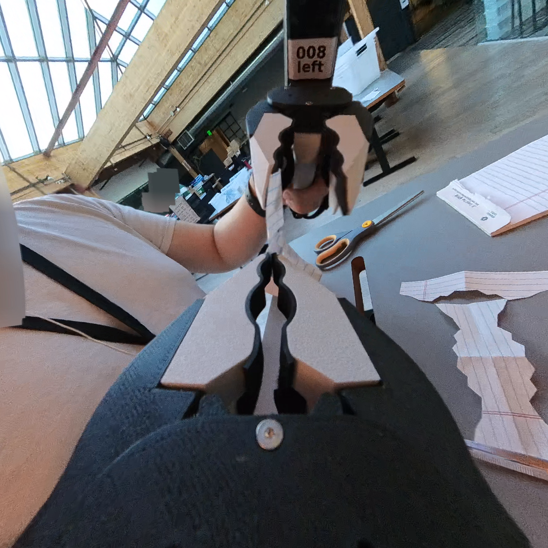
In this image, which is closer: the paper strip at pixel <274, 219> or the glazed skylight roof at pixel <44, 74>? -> the paper strip
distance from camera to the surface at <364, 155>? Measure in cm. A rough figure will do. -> The camera is 15 centimeters from the surface at <364, 155>.
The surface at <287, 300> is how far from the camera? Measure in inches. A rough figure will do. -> Roughly 4 inches.
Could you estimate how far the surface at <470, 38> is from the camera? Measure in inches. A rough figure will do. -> The camera is 160 inches from the surface at <470, 38>.
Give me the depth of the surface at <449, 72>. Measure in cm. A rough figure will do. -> It's roughly 362 centimeters from the lens.
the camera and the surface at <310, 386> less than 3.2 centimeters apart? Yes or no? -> no
